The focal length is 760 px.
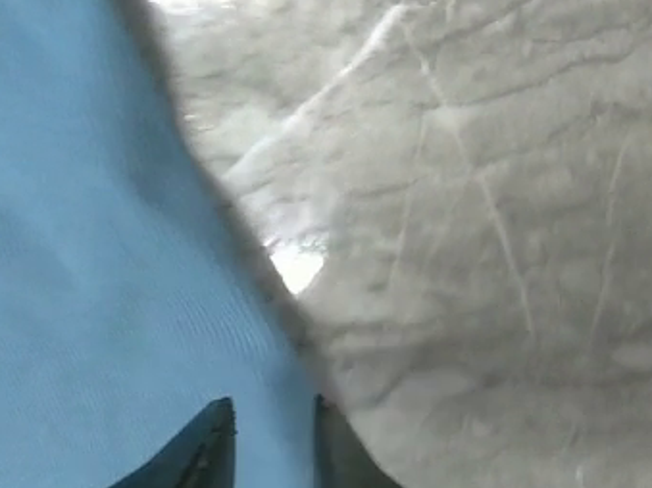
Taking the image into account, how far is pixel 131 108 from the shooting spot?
16.2cm

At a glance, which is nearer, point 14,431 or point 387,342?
point 387,342

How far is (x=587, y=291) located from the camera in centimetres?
15.0

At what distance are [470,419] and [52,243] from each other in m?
0.104

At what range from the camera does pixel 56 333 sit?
0.184 meters

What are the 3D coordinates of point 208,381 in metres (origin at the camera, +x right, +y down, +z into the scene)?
(-0.028, 0.033, 0.177)

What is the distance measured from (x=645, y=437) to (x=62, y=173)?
0.453 feet

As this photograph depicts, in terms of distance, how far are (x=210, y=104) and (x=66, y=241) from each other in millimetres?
49

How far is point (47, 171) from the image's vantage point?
0.172 metres

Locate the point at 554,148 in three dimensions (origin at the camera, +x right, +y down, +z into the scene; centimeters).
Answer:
(4.2, -1.7, 14.4)

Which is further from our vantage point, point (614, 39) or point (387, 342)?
point (387, 342)

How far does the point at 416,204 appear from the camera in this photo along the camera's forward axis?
0.153 meters

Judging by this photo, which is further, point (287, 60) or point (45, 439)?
point (45, 439)

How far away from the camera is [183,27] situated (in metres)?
0.155

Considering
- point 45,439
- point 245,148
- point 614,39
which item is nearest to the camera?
point 614,39

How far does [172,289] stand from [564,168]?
0.088 metres

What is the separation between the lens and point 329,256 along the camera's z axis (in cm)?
16.1

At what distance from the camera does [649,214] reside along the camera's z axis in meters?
0.143

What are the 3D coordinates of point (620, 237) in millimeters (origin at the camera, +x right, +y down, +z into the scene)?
(55, -1, 145)

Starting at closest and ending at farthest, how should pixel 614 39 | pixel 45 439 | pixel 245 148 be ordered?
pixel 614 39 < pixel 245 148 < pixel 45 439

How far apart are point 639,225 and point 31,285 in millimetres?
136

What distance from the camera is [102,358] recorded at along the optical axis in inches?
7.19

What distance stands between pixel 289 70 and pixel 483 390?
7.7 centimetres
